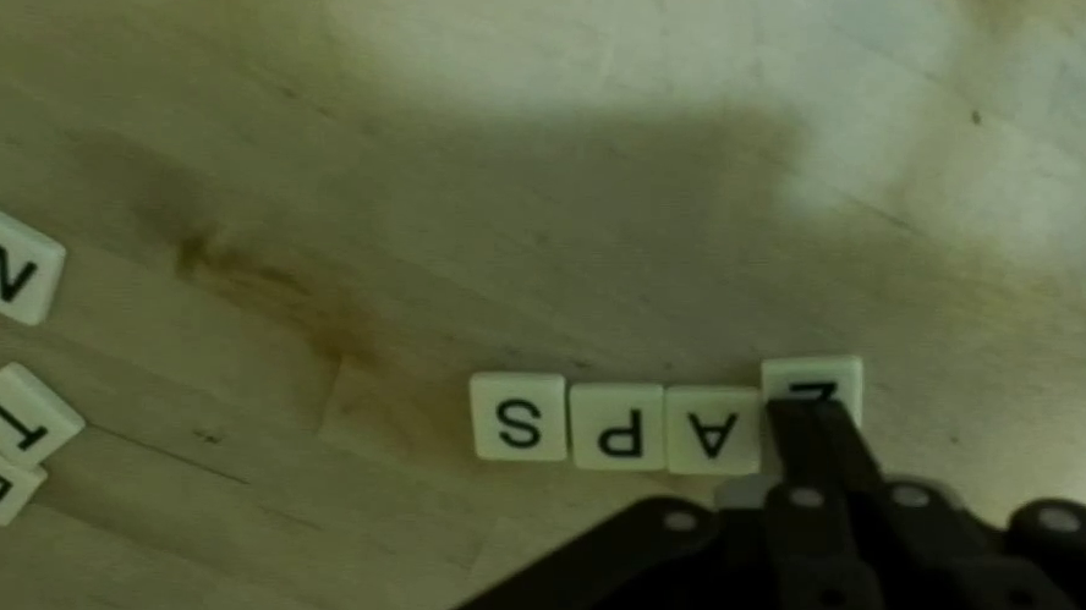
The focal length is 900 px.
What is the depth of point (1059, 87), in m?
0.145
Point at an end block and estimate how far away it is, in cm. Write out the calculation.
Pixel: (810, 374)
Endpoints: (762, 389), (862, 389)
Size in the image = 862 - 762 = 100 px
True size ≈ 1.9 cm
Depth = focal length * true size / size in the image = 900 * 1.9 / 100 = 17.1 cm
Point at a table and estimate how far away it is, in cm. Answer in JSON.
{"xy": [1010, 194], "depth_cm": 15.4}
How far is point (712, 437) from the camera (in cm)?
17.8
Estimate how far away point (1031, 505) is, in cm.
12.5
